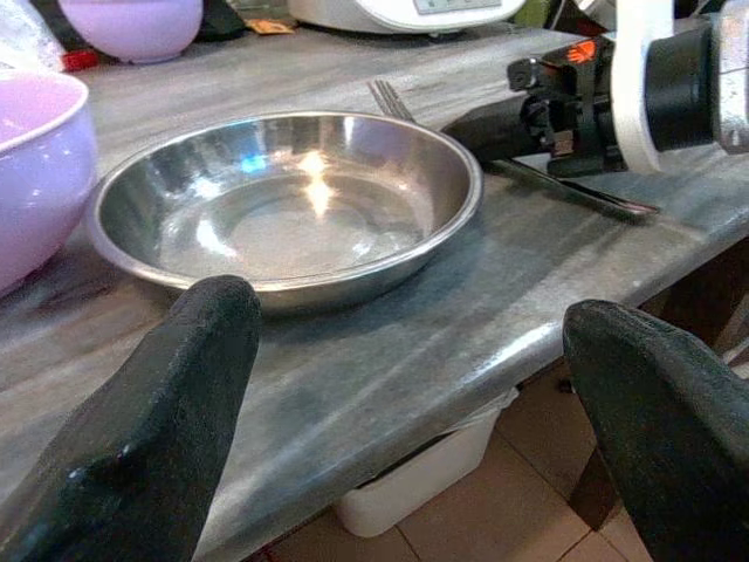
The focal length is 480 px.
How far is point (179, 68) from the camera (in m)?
0.478
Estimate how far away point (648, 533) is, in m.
0.073
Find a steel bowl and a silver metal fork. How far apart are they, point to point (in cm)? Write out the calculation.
Steel bowl: pixel (321, 205), depth ≈ 23.9 cm
Silver metal fork: pixel (386, 96), depth ≈ 38.7 cm
Difference across the image ≈ 11.8 cm
Depth difference = 38.7 − 23.9 = 14.8 cm
Total distance = √(difference across the image² + depth difference²) = √(11.8² + 14.8²) = 18.9 cm
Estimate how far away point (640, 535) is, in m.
0.075
